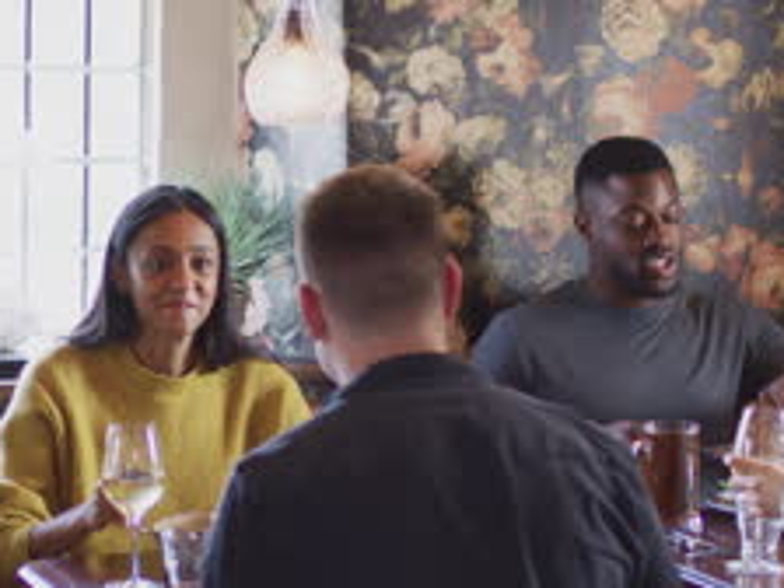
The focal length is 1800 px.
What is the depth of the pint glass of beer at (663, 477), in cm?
282.0
